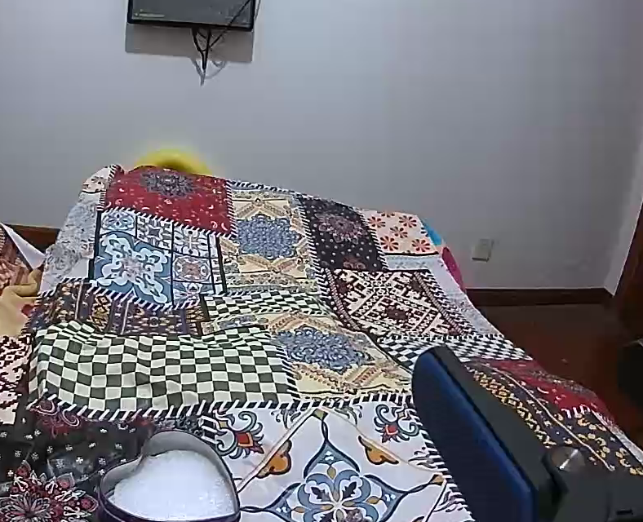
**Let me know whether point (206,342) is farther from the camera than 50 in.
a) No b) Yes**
a)

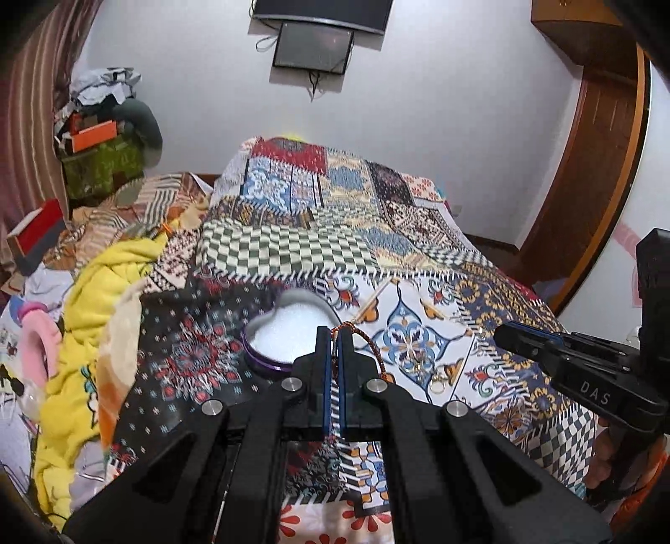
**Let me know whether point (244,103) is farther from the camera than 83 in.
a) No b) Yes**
a)

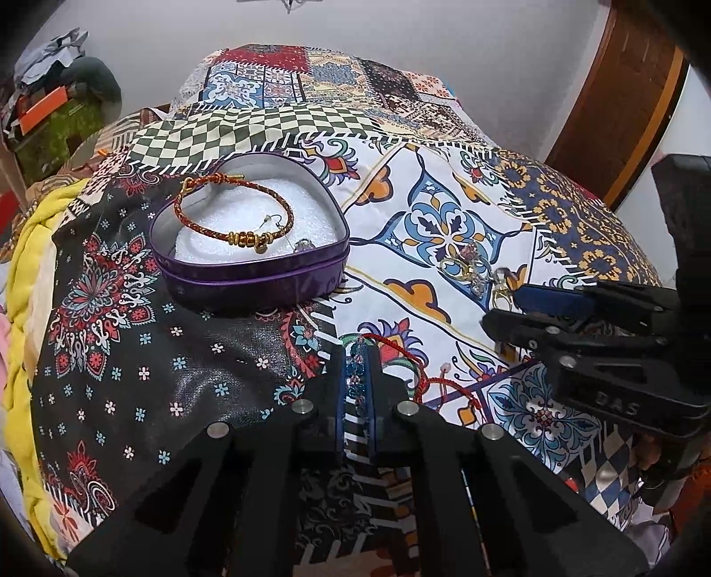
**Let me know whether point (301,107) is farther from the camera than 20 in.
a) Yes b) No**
b)

